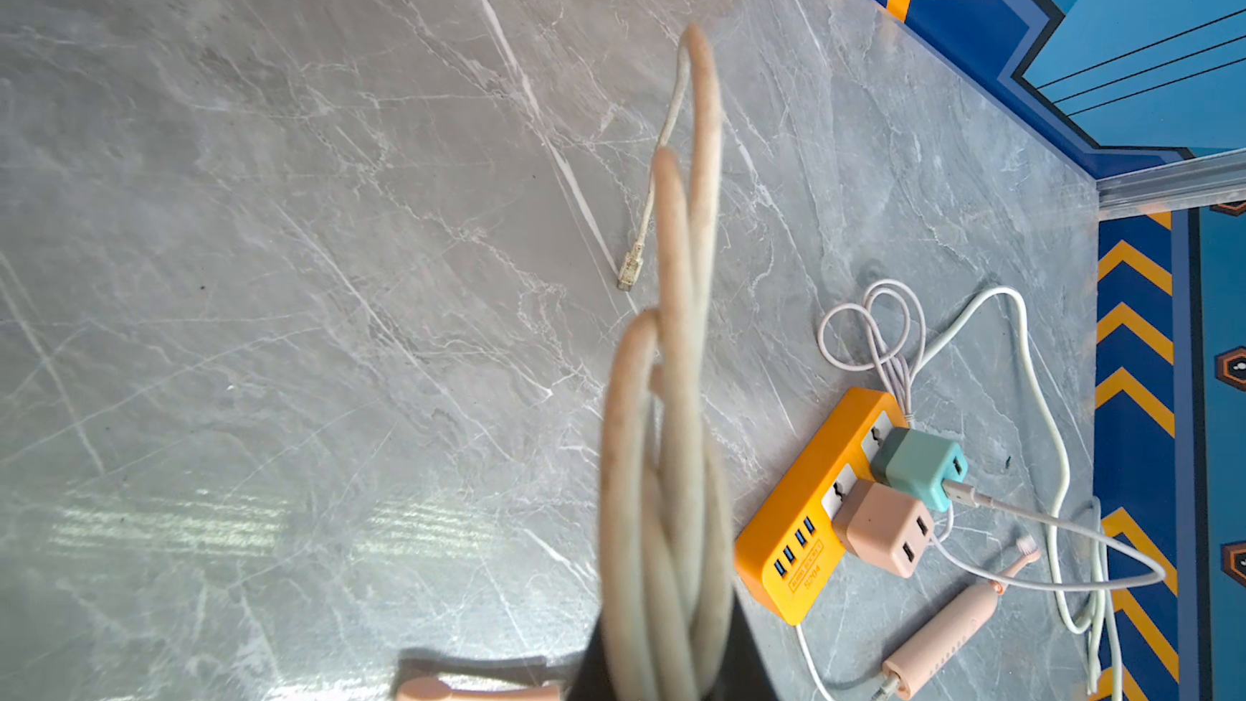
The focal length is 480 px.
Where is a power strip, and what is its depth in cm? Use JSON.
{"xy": [791, 551], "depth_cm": 29.9}
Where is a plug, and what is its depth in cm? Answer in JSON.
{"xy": [882, 524], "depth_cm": 29.3}
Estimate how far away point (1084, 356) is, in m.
0.58
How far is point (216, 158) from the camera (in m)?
0.20
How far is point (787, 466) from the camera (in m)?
0.34
